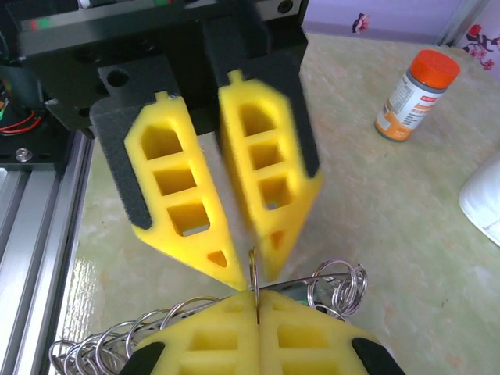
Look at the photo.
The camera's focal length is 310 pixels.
what is distance of the metal strip at x=21, y=258 to the camera
I need it in millimeters. Just the number. -> 250
Please tell me the depth of the pill bottle as seen from the camera. I need it in millimeters. Just the number. -> 339
Jaw opening for the pill bottle (millimeters)? Just the number. -> 50
